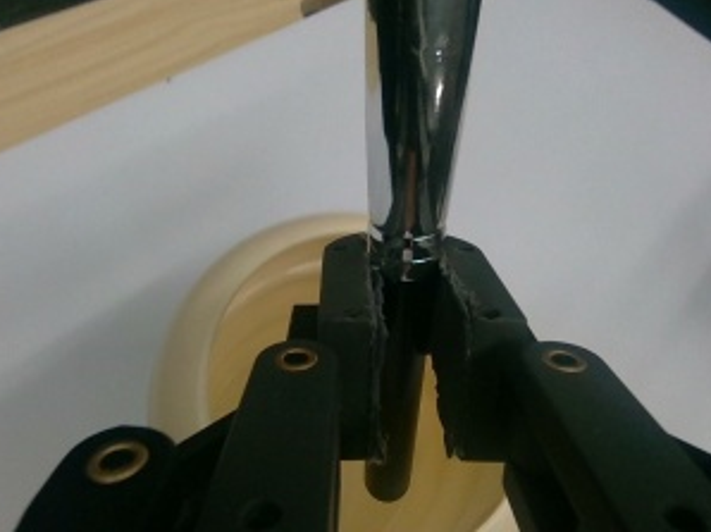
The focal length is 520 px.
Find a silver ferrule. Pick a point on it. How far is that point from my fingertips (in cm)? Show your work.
Where the fingertips would meet: at (397, 280), depth ≈ 11.4 cm
Silver ferrule: at (421, 8), depth ≈ 6.8 cm
Forward = object depth − fingertip depth = 6.8 − 11.4 = -4.6 cm
Right of the fingertips ≈ -0.1 cm
Down from the fingertips ≈ -3.9 cm
Total distance = √(forward² + right² + down²) = √((-4.6)² + (-0.1)² + (-3.9)²) = 6.0 cm
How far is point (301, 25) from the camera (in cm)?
32.9
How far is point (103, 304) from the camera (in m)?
0.215
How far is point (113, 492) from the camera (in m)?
0.053
